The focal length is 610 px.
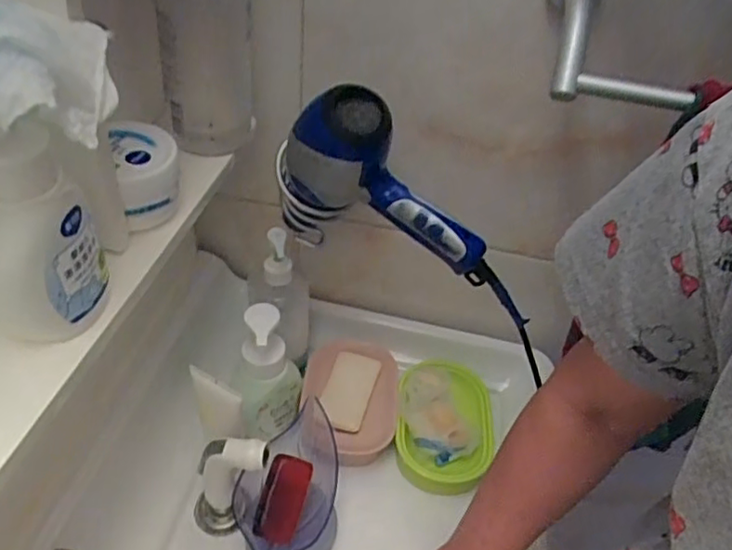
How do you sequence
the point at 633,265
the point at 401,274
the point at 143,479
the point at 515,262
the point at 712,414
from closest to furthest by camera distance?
the point at 712,414 < the point at 633,265 < the point at 143,479 < the point at 515,262 < the point at 401,274

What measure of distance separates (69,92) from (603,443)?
422mm

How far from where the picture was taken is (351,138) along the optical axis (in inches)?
19.79

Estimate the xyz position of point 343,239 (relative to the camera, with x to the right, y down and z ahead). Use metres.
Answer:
(-0.027, -0.043, 0.729)

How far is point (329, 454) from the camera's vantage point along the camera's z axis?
63.5 centimetres

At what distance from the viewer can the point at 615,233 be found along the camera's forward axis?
342 millimetres

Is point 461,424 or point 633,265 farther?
point 461,424

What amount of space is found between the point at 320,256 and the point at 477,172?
232 mm

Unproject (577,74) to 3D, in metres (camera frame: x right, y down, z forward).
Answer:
(0.148, -0.140, 0.425)

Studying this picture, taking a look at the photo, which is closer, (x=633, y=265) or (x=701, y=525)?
(x=701, y=525)

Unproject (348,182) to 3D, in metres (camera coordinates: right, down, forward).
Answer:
(-0.015, -0.082, 0.539)

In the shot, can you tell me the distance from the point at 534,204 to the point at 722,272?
15.31 inches

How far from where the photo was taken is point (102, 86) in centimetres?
31.3

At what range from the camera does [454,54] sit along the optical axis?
0.531m

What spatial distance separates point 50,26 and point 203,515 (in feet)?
1.571

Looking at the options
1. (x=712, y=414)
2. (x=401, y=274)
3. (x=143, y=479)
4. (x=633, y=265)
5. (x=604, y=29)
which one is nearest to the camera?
(x=712, y=414)

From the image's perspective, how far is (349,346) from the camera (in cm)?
75.2

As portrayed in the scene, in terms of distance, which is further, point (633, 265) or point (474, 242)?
point (474, 242)

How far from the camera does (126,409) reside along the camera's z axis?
0.612 m

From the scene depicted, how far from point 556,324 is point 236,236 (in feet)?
1.287

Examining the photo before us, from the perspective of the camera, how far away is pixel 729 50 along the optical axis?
511 mm

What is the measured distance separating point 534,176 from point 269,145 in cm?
28.9

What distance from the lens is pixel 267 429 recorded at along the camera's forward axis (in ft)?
2.155
